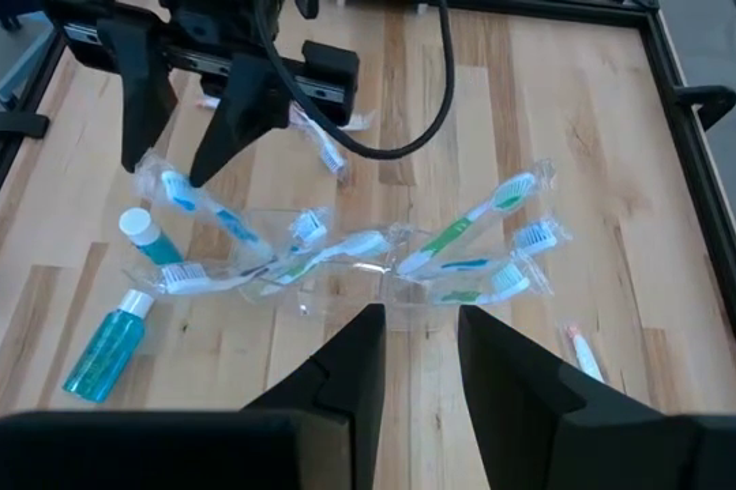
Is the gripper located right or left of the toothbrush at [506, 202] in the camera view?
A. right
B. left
B.
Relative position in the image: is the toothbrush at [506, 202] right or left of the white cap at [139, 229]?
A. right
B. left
A.
